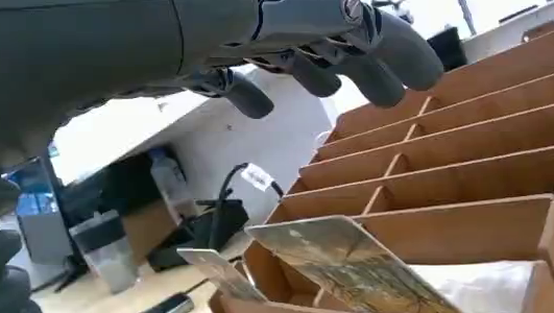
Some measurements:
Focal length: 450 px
From where the camera sits, does the card located at [356, 270] lie nearer than the spot at pixel [344, 225]?
=> no
So how far away from us is the spot at pixel [439, 267] in this picture? Round it. Write numbers in words.
=> eight inches
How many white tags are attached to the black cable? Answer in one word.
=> One
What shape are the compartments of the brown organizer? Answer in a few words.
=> Rectangular, like open boxes.
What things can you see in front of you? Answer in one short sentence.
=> I can see a brown divided organizer, two cards with pictures on them, a black cable with a white tag, a clear bottle, a clear cup with a dark lid, and dark robotic fingers.
